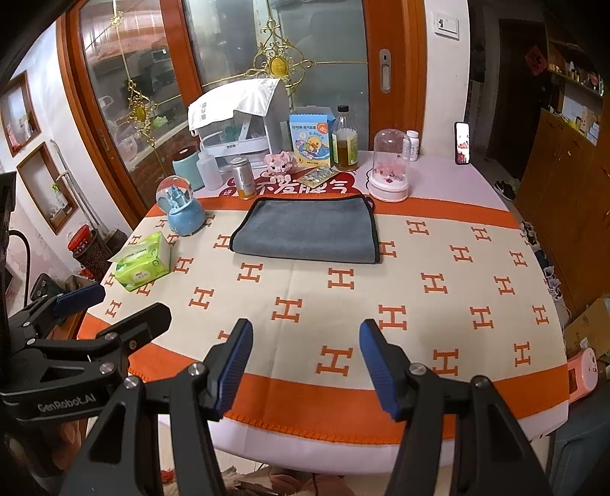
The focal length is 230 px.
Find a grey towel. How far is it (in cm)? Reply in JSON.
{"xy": [333, 229], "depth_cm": 47.8}
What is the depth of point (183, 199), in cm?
50.4
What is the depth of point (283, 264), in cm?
45.1
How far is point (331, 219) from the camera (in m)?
0.503
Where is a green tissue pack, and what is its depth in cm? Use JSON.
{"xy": [143, 262], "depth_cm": 42.0}
